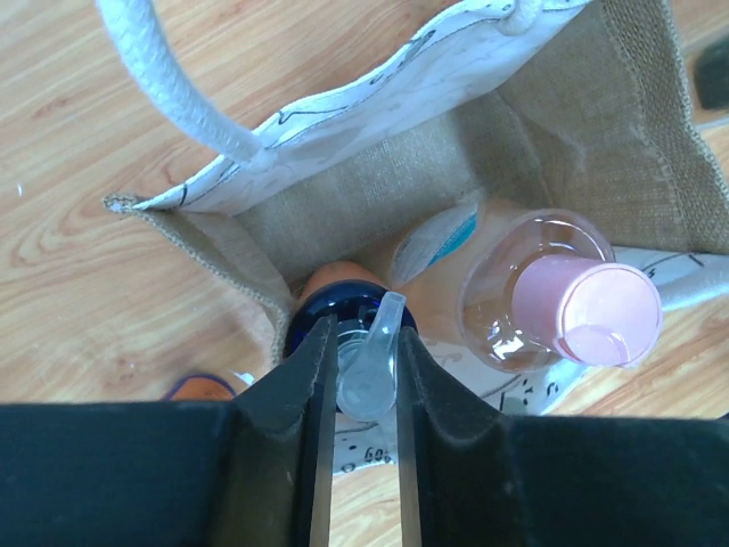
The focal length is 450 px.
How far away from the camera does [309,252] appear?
0.308 meters

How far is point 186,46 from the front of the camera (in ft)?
0.936

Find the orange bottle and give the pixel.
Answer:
(340,284)

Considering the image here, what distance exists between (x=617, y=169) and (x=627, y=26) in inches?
2.66

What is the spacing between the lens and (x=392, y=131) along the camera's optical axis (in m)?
0.292

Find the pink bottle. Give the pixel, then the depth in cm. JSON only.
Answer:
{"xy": [570, 305], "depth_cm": 11.7}

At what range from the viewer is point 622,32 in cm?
17.6

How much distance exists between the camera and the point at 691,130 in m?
0.165

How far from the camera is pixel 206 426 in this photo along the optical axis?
0.033 m

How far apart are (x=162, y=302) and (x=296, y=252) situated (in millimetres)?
98

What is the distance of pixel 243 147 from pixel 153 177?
0.643ft

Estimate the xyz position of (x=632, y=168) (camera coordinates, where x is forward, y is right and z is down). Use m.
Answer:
(0.208, 0.123, -0.052)

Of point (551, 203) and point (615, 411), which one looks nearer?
point (551, 203)

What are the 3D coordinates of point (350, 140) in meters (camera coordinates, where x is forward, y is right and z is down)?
(0.264, -0.013, -0.081)

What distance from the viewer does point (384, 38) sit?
0.974 feet

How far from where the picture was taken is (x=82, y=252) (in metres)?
0.294

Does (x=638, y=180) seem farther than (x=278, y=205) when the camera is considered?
No

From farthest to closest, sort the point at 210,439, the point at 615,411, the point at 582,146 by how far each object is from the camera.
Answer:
the point at 615,411 > the point at 582,146 > the point at 210,439

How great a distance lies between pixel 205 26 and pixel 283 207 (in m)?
0.126
